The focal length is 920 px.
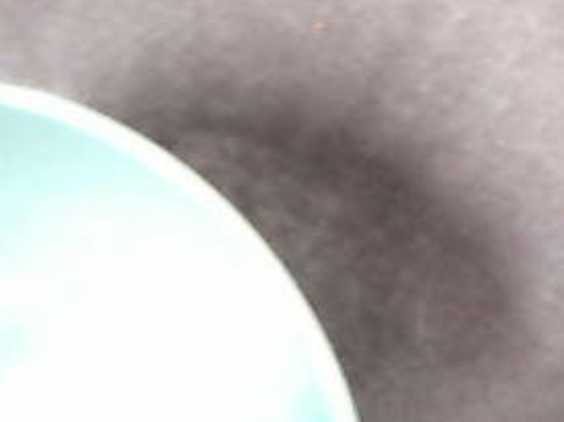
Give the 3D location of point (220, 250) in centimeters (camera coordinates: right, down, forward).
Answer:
(-1.0, 0.6, 14.4)

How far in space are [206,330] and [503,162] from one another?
0.060m

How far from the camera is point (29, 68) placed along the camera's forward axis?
0.186m

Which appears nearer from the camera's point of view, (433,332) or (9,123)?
(9,123)

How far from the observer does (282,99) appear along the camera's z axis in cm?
17.2

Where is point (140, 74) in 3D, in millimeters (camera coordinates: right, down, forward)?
(-27, -26, 180)

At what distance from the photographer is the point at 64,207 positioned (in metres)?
0.155

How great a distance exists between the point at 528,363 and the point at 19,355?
9.1cm

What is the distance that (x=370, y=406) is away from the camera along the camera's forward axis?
15.9 cm

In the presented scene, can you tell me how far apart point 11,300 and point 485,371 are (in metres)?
0.085

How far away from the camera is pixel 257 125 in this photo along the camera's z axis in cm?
17.3

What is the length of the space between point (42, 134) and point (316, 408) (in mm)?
57

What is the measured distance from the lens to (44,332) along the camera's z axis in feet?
0.559

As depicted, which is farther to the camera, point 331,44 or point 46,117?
point 331,44

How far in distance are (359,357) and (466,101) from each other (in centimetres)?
4.9

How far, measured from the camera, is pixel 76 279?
16.6 cm

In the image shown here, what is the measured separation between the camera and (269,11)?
176mm

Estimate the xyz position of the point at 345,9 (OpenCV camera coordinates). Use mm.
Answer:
(12, -37, 172)

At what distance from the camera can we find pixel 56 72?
0.605 feet

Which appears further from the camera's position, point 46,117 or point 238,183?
point 238,183
